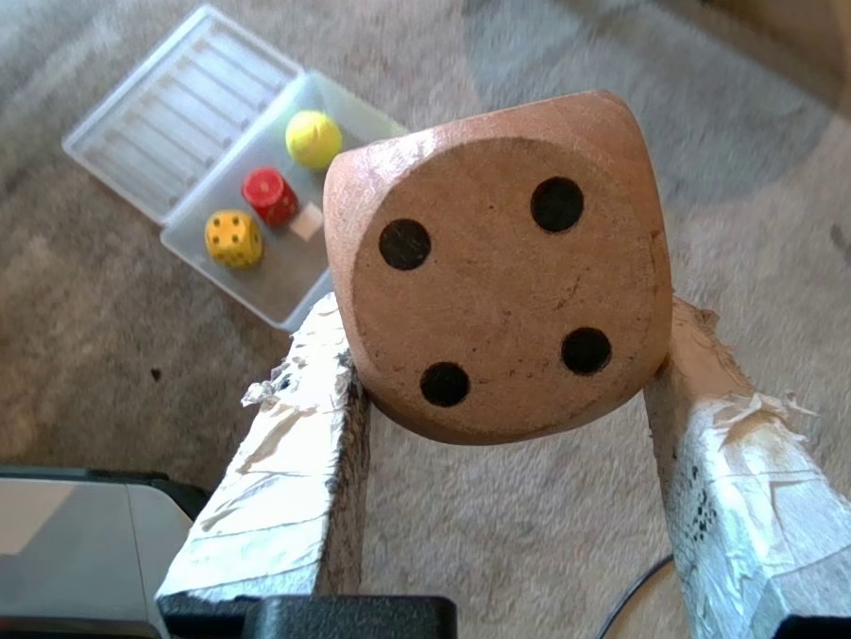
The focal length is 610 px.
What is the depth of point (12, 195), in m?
0.768
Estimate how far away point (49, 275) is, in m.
0.743
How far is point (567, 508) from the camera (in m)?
0.673
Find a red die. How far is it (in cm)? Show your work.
Pixel: (269, 195)
Opposite edges: (251, 172), (289, 219)
Size in pixels = √((289 − 251)² + (219 − 172)²) = 60 px
Actual size ≈ 6.8 cm
Depth = focal length × actual size ÷ size in pixels = 610 × 6.8 ÷ 60 = 69.1 cm
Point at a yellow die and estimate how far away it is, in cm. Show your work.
Pixel: (231, 230)
Opposite edges: (205, 239), (261, 239)
Size in pixels = 261 − 205 = 56 px
Actual size ≈ 6.1 cm
Depth = focal length × actual size ÷ size in pixels = 610 × 6.1 ÷ 56 = 66.4 cm
